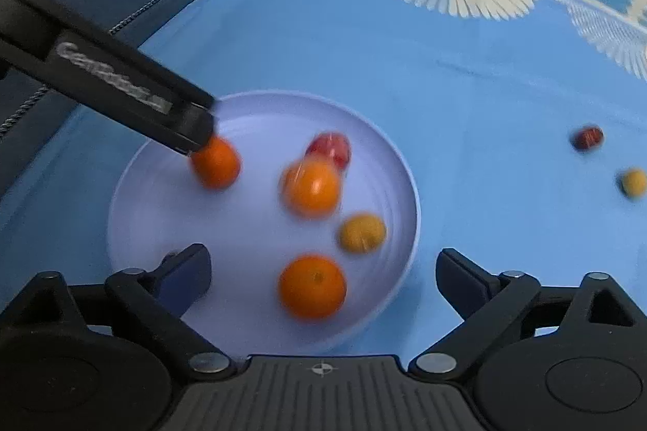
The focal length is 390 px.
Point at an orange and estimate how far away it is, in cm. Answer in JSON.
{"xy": [311, 283], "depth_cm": 19.5}
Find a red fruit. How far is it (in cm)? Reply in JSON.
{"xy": [331, 144], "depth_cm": 26.3}
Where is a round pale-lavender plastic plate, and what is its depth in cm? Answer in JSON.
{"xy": [162, 211], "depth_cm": 24.5}
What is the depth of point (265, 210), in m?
0.251
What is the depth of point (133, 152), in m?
0.286
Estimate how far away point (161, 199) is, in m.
0.250
